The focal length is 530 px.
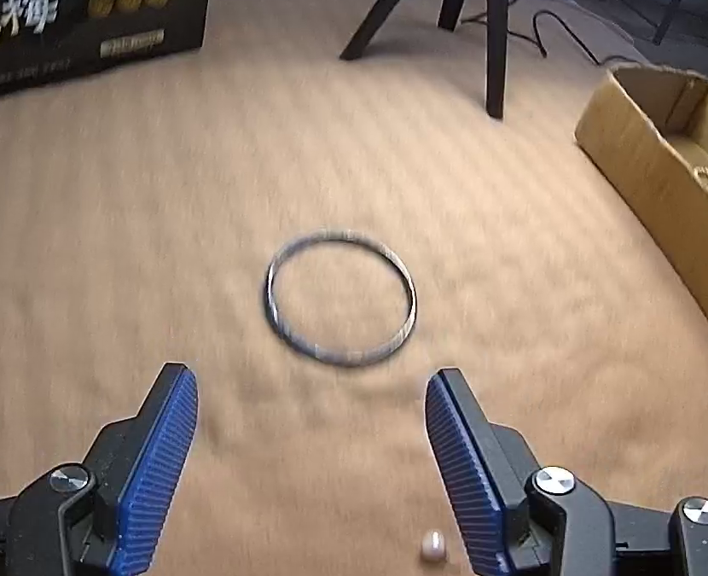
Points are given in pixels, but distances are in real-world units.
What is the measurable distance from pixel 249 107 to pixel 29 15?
160mm

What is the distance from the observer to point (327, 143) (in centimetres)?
30.1

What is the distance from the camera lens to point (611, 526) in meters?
0.070

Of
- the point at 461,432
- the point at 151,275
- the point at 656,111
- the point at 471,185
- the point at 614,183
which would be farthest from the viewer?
the point at 656,111

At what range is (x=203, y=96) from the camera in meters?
0.309

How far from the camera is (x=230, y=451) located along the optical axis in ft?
0.613

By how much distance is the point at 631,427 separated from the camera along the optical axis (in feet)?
0.731

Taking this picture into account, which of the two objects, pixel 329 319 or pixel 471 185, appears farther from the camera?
pixel 471 185

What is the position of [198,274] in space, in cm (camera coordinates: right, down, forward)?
(-7.0, -0.6, 23.0)

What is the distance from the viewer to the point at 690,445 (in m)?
0.222

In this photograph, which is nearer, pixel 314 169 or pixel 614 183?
pixel 314 169

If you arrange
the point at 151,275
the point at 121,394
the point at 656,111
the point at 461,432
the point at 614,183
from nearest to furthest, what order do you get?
the point at 461,432
the point at 121,394
the point at 151,275
the point at 614,183
the point at 656,111

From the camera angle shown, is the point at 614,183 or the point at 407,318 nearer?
the point at 407,318

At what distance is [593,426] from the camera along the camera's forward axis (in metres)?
0.221

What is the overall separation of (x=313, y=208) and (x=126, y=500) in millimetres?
209

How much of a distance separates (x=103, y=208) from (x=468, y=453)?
22.1 centimetres

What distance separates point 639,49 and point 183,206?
1689 millimetres

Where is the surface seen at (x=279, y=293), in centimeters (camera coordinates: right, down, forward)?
(-3.3, 0.3, 23.3)

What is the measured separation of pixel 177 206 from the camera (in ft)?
0.825

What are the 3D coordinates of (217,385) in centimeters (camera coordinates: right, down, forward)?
(-5.4, 3.9, 20.1)

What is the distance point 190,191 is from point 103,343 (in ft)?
0.315

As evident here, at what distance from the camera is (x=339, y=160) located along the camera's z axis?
29.4 cm

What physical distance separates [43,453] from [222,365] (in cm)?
8.2
